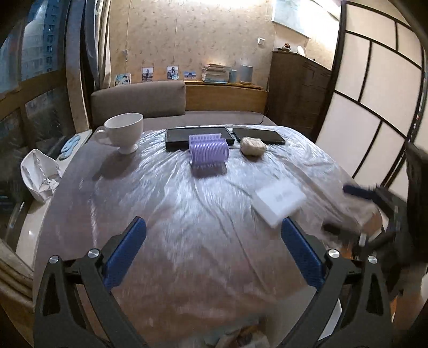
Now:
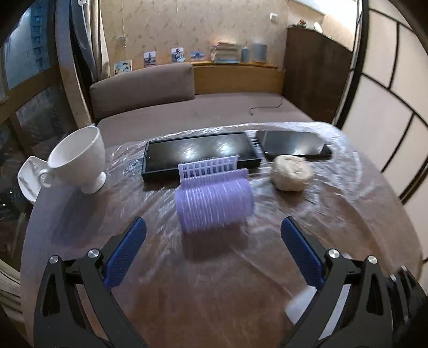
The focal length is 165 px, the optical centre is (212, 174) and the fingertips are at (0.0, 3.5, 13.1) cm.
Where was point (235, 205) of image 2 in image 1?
[219, 151]
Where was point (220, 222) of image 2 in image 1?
[211, 160]
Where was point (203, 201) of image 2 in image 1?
[202, 148]
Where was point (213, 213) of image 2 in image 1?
[208, 154]
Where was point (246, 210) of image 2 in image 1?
[225, 154]
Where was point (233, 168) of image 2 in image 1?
[218, 137]
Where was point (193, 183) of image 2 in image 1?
[196, 142]
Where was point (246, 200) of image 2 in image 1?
[225, 149]
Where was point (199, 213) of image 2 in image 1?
[200, 154]
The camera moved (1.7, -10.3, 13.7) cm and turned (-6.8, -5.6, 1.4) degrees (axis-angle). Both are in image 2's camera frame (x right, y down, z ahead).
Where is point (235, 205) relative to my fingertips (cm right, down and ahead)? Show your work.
In image 1: (219, 151)
Lens distortion: small
Without the rotation = (219, 151) rotated by (6.8, 5.6, -1.4) degrees = (235, 130)
Shift in y = 130 − 205 = -75 px
Pixels from centre = 130 − 174 = -44 px
Depth = (focal length × move down − pixels from centre × move ahead) / shift = (165 × (-10.3) − (-44) × 13.7) / (-75) = (-1699.5 − (-602.8)) / (-75) = -1096.7 / (-75) = 14.6 cm
Right of the camera = (x − centre x) × depth / focal length = (235 − 212) × 14.6 / 165 = 2.0 cm
Down from the camera = (y − centre y) × depth / focal length = (205 − 174) × 14.6 / 165 = 2.7 cm
From the fingertips = (right, down, depth) − fingertips = (2.0, 2.7, 14.6) − (0.0, 3.5, 13.1) = (2.0, -0.8, 1.5) cm
Between the fingers? no
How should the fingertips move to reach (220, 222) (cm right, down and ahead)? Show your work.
In image 1: (211, 160)
Lens distortion: small
Without the rotation = (211, 160) rotated by (6.8, 5.6, -1.4) degrees = (227, 140)
Shift in y = 140 − 222 = -82 px
Pixels from centre = 140 − 174 = -34 px
Depth = (focal length × move down − pixels from centre × move ahead) / shift = (165 × (-10.3) − (-34) × 13.7) / (-82) = (-1699.5 − (-465.8)) / (-82) = -1233.7 / (-82) = 15.0 cm
Right of the camera = (x − centre x) × depth / focal length = (220 − 212) × 15.0 / 165 = 0.7 cm
Down from the camera = (y − centre y) × depth / focal length = (222 − 174) × 15.0 / 165 = 4.4 cm
From the fingertips = (right, down, depth) − fingertips = (0.7, 4.4, 15.0) − (0.0, 3.5, 13.1) = (0.7, 0.9, 1.9) cm
Between the fingers? no
